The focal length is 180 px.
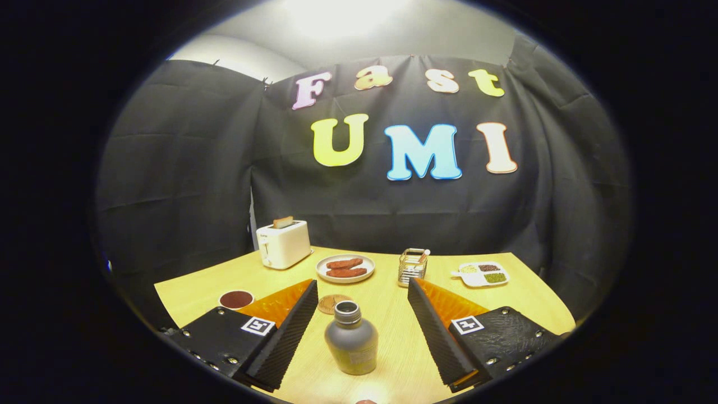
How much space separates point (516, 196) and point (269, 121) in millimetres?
1557

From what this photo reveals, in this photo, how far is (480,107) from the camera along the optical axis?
604 mm

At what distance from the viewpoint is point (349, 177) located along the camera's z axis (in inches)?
33.89

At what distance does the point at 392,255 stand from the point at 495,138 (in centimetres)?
73.8

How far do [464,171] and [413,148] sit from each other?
0.250 metres

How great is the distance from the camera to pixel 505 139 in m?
0.584

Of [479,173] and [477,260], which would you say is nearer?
[477,260]

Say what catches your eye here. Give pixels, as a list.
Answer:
- bottle (350,338)

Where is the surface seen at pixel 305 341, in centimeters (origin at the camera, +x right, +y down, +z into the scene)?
(-11.0, 28.7, 24.5)

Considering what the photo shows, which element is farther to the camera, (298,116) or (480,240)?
(298,116)

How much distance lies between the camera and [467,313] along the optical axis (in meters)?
0.077

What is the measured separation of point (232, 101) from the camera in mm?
840

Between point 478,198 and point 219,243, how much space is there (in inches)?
55.84

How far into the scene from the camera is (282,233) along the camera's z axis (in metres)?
0.600

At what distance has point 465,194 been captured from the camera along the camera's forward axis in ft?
2.241

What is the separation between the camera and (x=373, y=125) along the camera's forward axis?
0.797 meters

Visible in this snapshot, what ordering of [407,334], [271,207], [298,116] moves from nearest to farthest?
1. [407,334]
2. [298,116]
3. [271,207]

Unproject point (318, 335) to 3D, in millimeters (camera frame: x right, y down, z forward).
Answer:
(-88, 282, 271)
